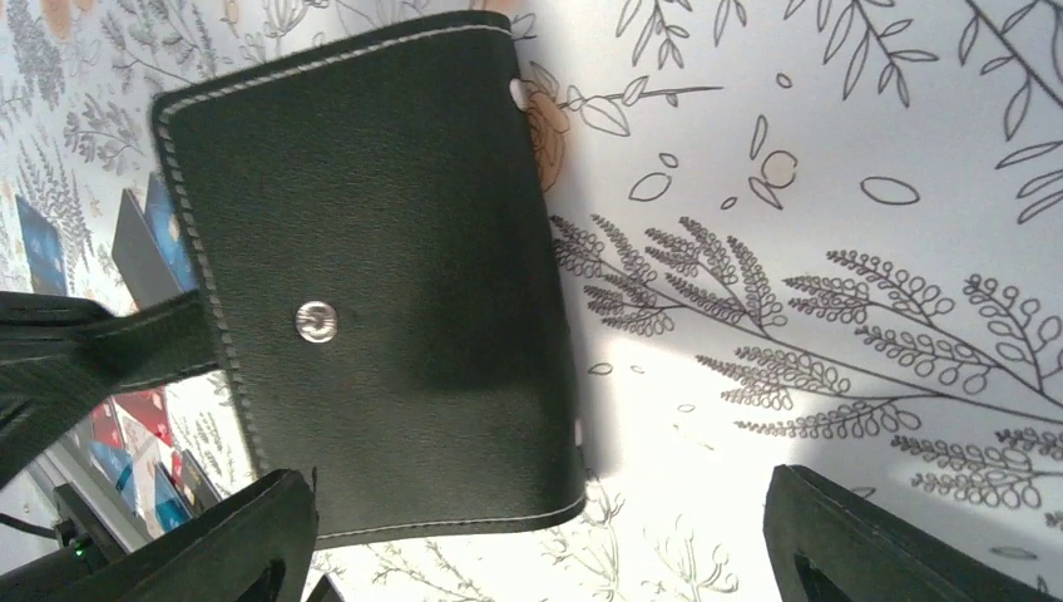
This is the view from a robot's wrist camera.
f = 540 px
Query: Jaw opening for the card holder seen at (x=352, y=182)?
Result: 7.6 centimetres wide.
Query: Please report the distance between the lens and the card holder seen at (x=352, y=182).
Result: Looks like 10.8 centimetres.
